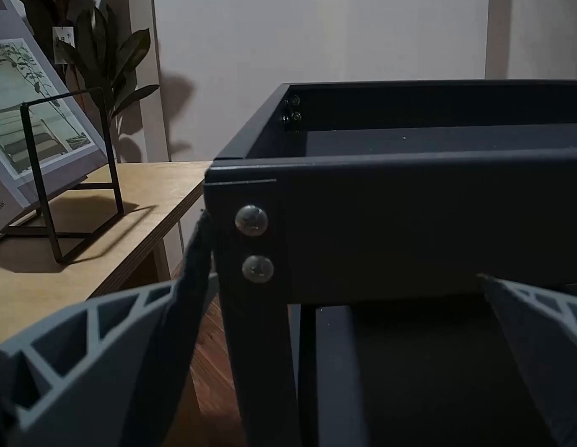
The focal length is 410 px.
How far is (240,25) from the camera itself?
1.554 metres

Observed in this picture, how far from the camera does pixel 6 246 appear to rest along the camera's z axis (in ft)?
1.363

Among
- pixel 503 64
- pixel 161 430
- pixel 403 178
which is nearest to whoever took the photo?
pixel 161 430

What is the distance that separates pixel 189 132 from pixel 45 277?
1496 mm

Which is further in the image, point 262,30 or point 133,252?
point 262,30

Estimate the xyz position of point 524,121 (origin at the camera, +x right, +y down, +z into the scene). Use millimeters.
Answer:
(295, -124, 462)

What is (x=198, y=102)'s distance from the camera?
5.605ft

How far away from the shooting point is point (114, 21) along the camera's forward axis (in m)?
1.407

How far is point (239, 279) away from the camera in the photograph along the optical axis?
161 millimetres

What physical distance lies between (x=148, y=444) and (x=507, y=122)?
51.1 centimetres

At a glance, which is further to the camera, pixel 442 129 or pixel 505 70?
pixel 505 70

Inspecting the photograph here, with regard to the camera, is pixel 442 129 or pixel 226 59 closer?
pixel 442 129

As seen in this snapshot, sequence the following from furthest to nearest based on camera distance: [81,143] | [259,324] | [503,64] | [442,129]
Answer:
[503,64], [442,129], [81,143], [259,324]

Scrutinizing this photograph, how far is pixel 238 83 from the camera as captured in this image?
1648 millimetres

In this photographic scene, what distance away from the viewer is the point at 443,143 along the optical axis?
399mm

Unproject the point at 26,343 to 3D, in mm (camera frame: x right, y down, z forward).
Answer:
(-46, 22, 73)

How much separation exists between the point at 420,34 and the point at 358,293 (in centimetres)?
139.7

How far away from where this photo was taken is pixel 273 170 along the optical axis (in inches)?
5.78

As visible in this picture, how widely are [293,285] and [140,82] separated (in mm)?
1633

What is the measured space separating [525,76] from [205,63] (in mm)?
1323

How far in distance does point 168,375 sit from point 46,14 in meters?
1.534

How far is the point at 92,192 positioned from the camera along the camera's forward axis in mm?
544

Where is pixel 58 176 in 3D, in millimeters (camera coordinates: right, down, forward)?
(-213, -40, 380)
